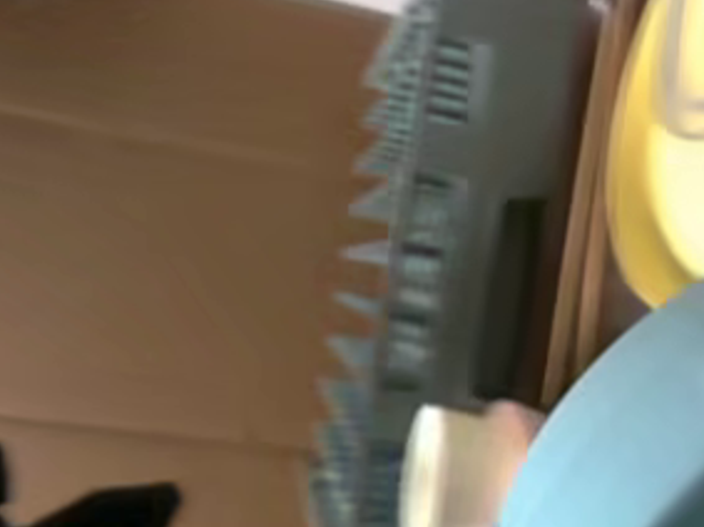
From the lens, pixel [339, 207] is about 111.9 cm away.
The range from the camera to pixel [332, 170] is 112.1 cm.
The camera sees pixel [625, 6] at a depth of 44.5 cm.
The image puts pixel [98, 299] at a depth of 110.5 cm.
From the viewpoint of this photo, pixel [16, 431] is 110.2 cm away.
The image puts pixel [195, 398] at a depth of 110.6 cm.
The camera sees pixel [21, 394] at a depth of 109.8 cm.
